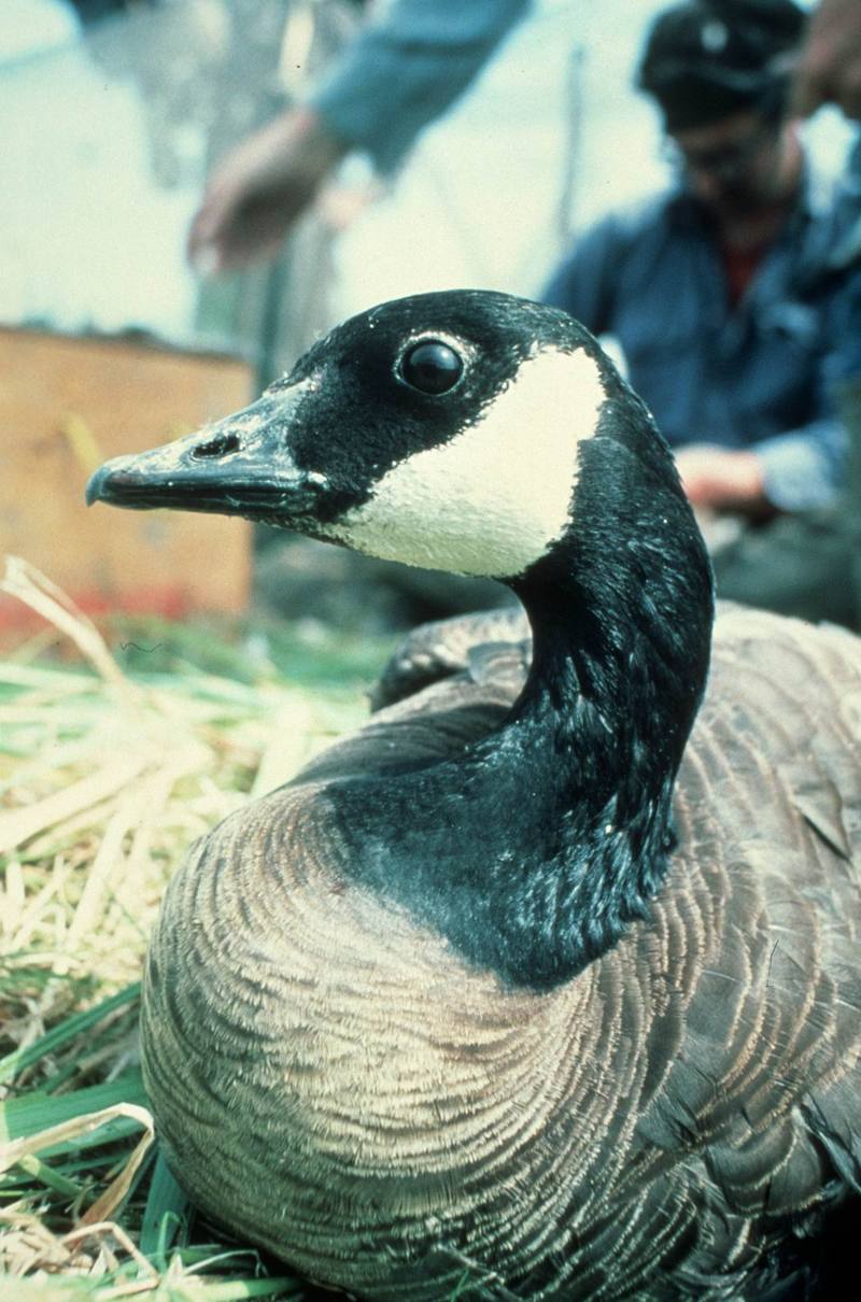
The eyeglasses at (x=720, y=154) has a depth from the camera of 76.9 in.
